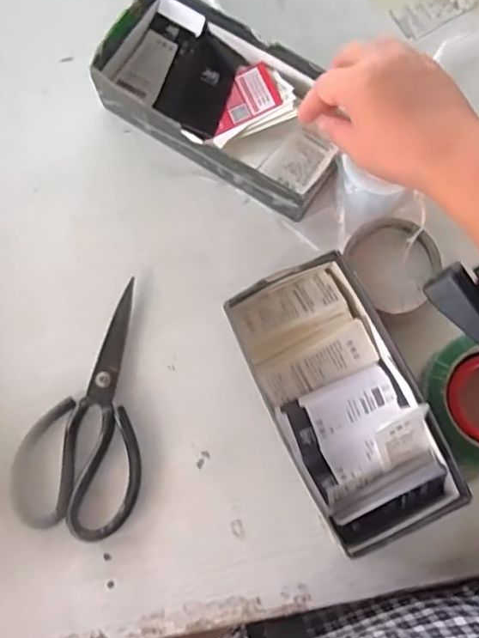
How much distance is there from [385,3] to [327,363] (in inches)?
14.39

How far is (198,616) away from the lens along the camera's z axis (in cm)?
46.2

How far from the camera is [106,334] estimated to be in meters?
0.499

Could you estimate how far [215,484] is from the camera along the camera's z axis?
0.483 meters

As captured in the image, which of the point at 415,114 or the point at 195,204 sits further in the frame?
the point at 195,204

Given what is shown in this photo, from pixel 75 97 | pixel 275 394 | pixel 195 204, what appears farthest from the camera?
pixel 75 97

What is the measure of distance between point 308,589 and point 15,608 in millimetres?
234

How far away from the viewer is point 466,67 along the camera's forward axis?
0.557 meters

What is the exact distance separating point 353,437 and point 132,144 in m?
0.330

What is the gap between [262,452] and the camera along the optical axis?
1.607ft

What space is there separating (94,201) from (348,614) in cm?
42.1

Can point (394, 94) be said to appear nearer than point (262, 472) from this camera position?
Yes

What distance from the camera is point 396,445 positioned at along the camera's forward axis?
1.435ft

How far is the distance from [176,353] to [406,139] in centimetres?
25.0

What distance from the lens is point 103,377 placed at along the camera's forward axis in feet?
1.591

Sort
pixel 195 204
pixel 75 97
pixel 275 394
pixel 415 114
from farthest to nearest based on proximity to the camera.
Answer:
1. pixel 75 97
2. pixel 195 204
3. pixel 275 394
4. pixel 415 114

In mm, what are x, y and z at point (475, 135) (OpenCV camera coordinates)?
(143, -111, 358)

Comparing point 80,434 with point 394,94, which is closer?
point 394,94

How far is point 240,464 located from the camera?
0.488m

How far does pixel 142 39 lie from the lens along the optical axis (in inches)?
20.81

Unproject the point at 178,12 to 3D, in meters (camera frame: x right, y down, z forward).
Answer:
(-0.055, -0.275, 0.523)

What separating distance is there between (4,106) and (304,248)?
1.126ft

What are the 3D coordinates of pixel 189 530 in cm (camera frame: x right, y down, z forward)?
(-4.1, 17.3, 47.5)
